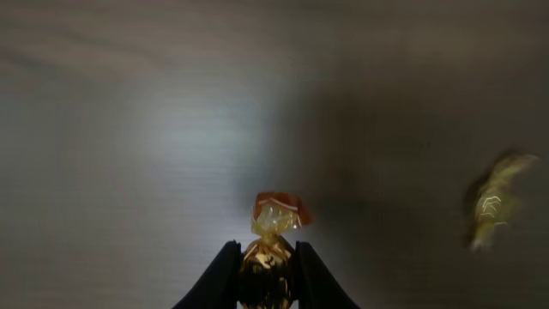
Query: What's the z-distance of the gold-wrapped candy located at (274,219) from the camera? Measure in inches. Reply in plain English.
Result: Maybe 3.4 in.
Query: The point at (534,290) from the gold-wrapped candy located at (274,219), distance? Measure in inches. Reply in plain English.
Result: roughly 6.8 in
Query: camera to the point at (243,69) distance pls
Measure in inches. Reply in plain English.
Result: The camera is 6.1 in from the point at (243,69).
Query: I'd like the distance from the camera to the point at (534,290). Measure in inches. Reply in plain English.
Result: The depth is 6.2 in.
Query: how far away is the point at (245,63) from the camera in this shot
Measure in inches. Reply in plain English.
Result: About 6.1 in from the camera.
